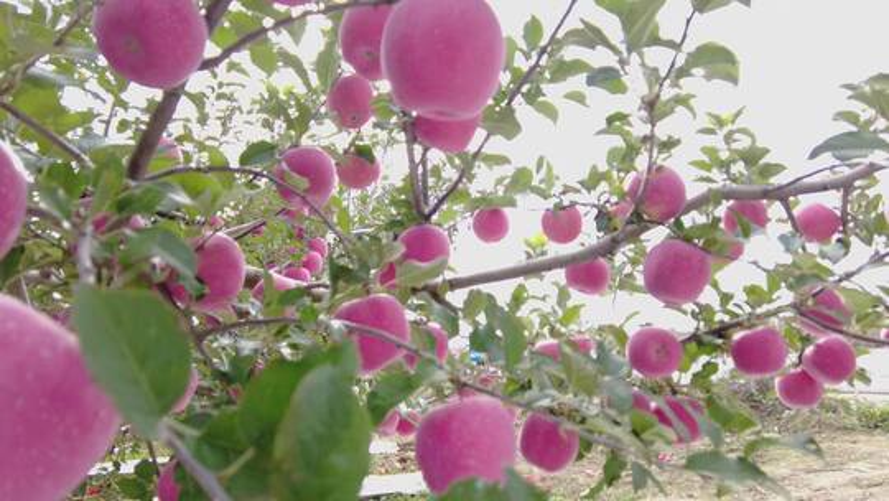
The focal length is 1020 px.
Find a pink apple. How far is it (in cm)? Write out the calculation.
Position in the image: (465, 442)
Edge pixels: (418, 463), (514, 421)
Size in pixels = √((514 - 418)² + (463 - 421)²) = 105 px
Physical size ≈ 8.6 cm
Depth = focal length · physical size / size in pixels = 1020 · 8.6 / 105 = 83.5 cm
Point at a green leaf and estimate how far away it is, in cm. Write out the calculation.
Position in the image: (134, 351)
Edge pixels: (94, 287), (163, 416)
Size in pixels = √((163 - 94)² + (416 - 287)²) = 146 px
Physical size ≈ 7.1 cm
Depth = focal length · physical size / size in pixels = 1020 · 7.1 / 146 = 49.6 cm
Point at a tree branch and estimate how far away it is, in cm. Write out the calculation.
Position in the image: (644, 226)
Edge pixels: (427, 285), (888, 167)
Size in pixels = √((888 - 427)² + (285 - 167)²) = 476 px
Physical size ≈ 54.8 cm
Depth = focal length · physical size / size in pixels = 1020 · 54.8 / 476 = 117.4 cm
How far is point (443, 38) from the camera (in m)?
0.817
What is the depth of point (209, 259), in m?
0.928
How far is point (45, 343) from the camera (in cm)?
53.2
